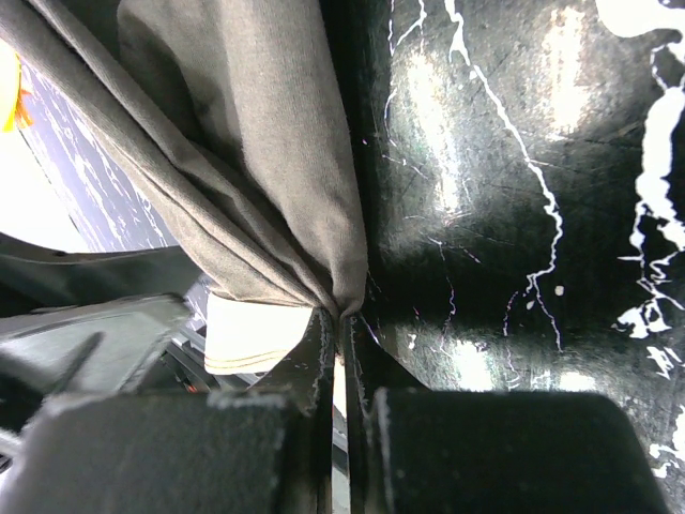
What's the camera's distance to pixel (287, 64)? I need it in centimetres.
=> 9.7 cm
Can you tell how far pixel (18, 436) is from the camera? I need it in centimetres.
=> 16.6 cm
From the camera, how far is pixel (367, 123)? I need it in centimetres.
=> 10.6 cm
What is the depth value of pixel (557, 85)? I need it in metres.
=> 0.071 m
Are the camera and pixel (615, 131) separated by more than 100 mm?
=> no
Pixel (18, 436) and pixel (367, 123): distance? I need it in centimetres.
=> 18.3 cm
